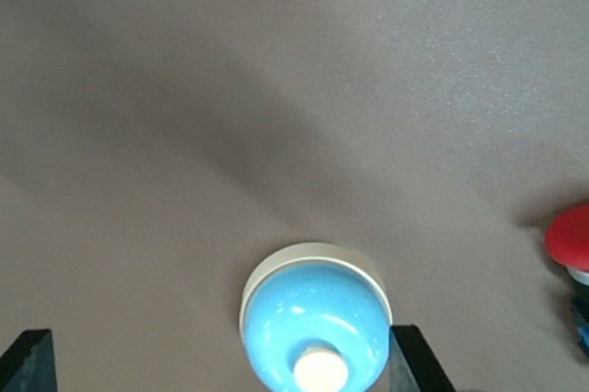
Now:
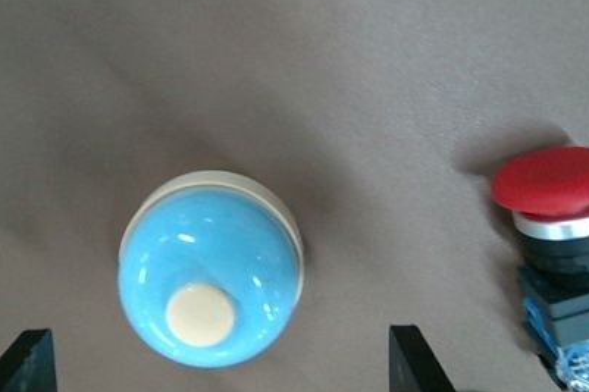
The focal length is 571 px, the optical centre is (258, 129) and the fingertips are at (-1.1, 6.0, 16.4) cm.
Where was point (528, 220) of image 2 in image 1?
[579, 271]
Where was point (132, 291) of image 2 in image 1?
[260, 353]
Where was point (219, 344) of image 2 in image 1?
out of view
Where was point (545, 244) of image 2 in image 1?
out of view
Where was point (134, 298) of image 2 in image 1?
[262, 359]
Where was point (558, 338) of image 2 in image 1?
out of view
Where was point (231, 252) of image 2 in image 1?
[336, 317]
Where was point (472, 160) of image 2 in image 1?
[525, 215]
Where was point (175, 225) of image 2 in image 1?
[287, 298]
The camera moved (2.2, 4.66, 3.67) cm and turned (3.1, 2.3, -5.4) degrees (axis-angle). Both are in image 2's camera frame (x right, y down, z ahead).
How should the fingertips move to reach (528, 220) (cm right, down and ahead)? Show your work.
Same point in image 1: (579, 271)
Lens distortion: small
Corrected for the turn = (579, 271) rotated by (-3.1, -2.3, 5.4) degrees = (538, 329)
Shift in y = 329 - 220 = 109 px
Pixels from centre = 329 - 129 = 200 px
Depth = (focal length * move down - pixels from centre * move ahead) / shift = (571 * 4.66 - 200 * 3.67) / 109 = (2660.86 - 734) / 109 = 1926.86 / 109 = 17.7 cm
Right of the camera = (x - centre x) * depth / focal length = (528 - 258) * 17.7 / 571 = 8.4 cm
Down from the camera = (y - centre y) * depth / focal length = (220 - 129) * 17.7 / 571 = 2.8 cm
From the fingertips = (right, down, depth) - fingertips = (8.4, 2.8, 17.7) - (-1.1, 6.0, 16.4) = (9.5, -3.2, 1.3) cm
Between the fingers? no
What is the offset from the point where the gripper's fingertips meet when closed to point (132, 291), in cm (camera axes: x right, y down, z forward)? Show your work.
Same point in image 1: (260, 353)
Lens distortion: small
Corrected for the turn = (260, 353) rotated by (-3.1, -2.3, 5.4) degrees = (214, 388)
Shift in y = 388 - 291 = 97 px
Pixels from centre = 388 - 129 = 259 px
Depth = (focal length * move down - pixels from centre * move ahead) / shift = (571 * 4.66 - 259 * 3.67) / 97 = (2660.86 - 950.53) / 97 = 1710.33 / 97 = 17.6 cm
Right of the camera = (x - centre x) * depth / focal length = (132 - 258) * 17.6 / 571 = -3.9 cm
Down from the camera = (y - centre y) * depth / focal length = (291 - 129) * 17.6 / 571 = 5.0 cm
From the fingertips = (right, down, depth) - fingertips = (-3.9, 5.0, 17.6) - (-1.1, 6.0, 16.4) = (-2.8, -1.0, 1.2) cm
Between the fingers? maybe
